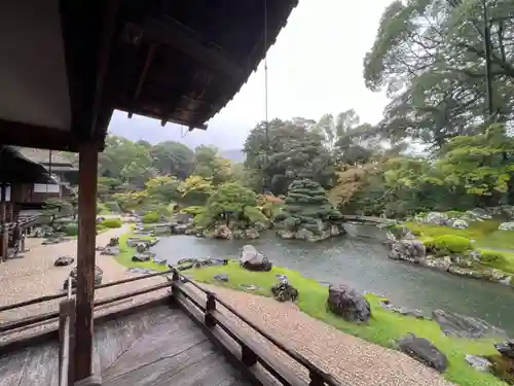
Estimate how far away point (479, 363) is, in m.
3.115
